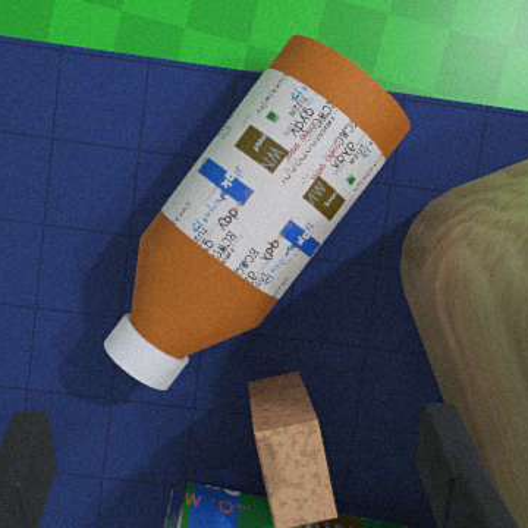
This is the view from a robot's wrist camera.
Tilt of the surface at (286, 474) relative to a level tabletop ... 0 degrees
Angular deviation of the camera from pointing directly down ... 7 degrees
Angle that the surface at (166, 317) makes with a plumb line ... 60 degrees
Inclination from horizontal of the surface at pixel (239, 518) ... 66 degrees
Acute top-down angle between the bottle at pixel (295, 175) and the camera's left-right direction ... 52 degrees
